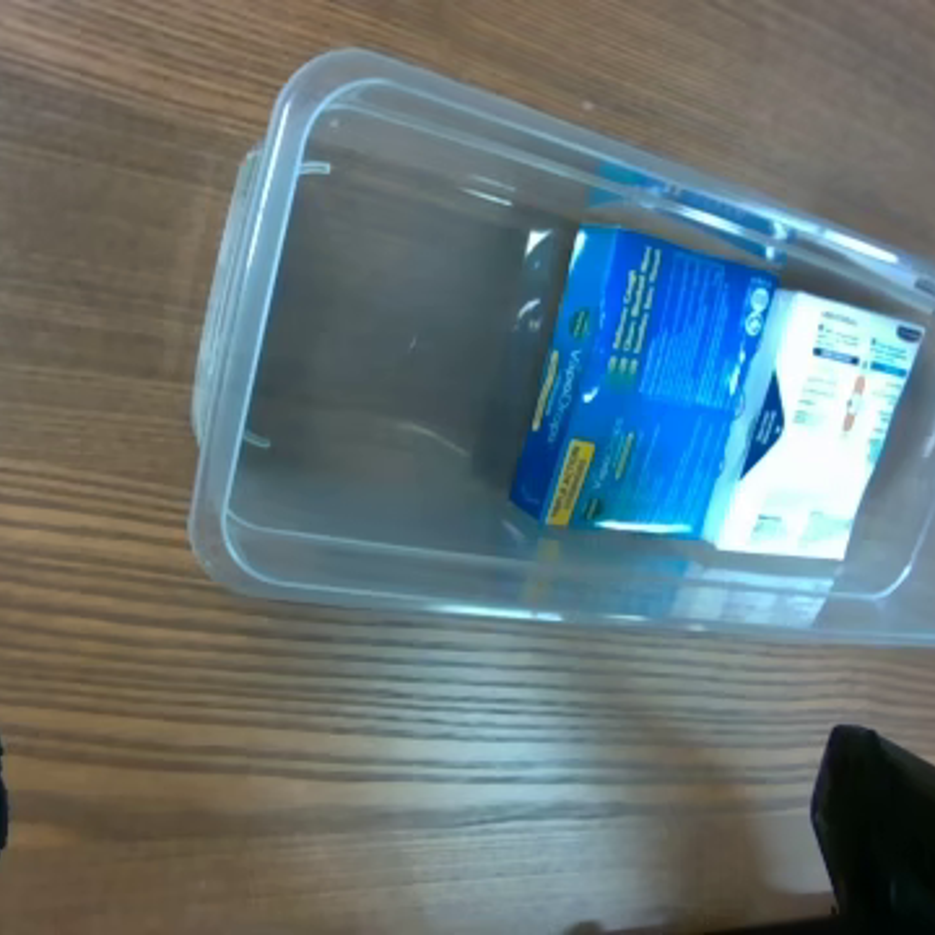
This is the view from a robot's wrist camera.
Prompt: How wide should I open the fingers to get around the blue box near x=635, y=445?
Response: The real width of the blue box near x=635, y=445 is roughly 8.3 centimeters.

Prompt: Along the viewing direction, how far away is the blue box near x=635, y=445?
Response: In camera coordinates, the blue box near x=635, y=445 has a depth of 31.8 centimeters.

